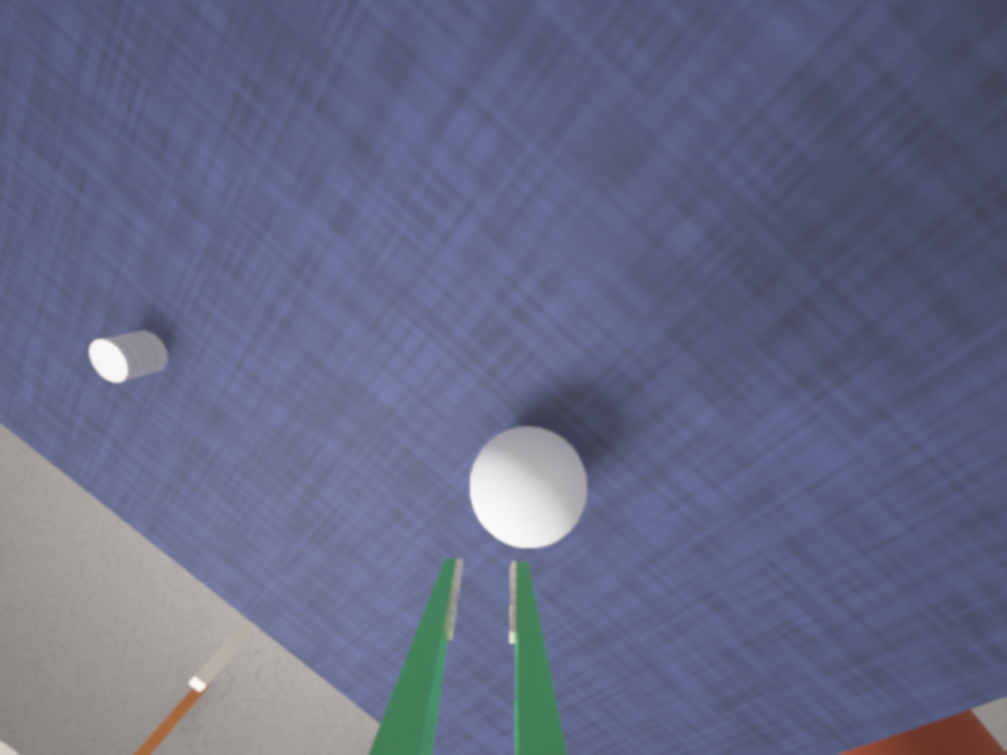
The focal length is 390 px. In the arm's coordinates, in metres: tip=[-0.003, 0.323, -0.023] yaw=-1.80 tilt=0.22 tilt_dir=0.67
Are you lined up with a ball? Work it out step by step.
Ball: pixel (527, 486)
Going straight down, the gripper lands at: (505, 504)
Gap right in the picture ≈ 0.007 m
Gap up in the picture ≈ 0.007 m
Picture right, in the arm's axes = (cos(yaw), sin(yaw)) = (cos(-1.80), sin(-1.80)) = (-0.227, -0.974)
Picture up, in the arm's axes = (-sin(yaw), cos(yaw)) = (0.974, -0.227)
Move = gap right * picture right + gap up * picture up = 0.007 * (-0.227, -0.974) + 0.007 * (0.974, -0.227) = (0.005, -0.008) m
Goal = tip + move = (-0.003, 0.323) + (0.005, -0.008) = (0.002, 0.315) m
Length of the move = sqrt(0.005^2 + (-0.008)^2) = 0.009 m
Lined up (within 0.02 m)? 0.009 < 0.02, so yes
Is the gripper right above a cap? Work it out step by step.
Cap: pixel (128, 356)
Going straight down, the gripper lands at: (505, 504)
Gap right in the picture ≈ -0.174 m
Gap up in the picture ≈ 0.028 m
Picture right, in the arm's axes = (cos(yaw), sin(yaw)) = (cos(-1.80), sin(-1.80)) = (-0.227, -0.974)
Picture up, in the arm's axes = (-sin(yaw), cos(yaw)) = (0.974, -0.227)
Move = gap right * picture right + gap up * picture up = -0.174 * (-0.227, -0.974) + 0.028 * (0.974, -0.227) = (0.067, 0.163) m
Goal = tip + move = (-0.003, 0.323) + (0.067, 0.163) = (0.064, 0.486) m
Length of the move = sqrt(0.067^2 + 0.163^2) = 0.176 m
Lined up (within 0.02 m)? 0.176 >= 0.02, so no
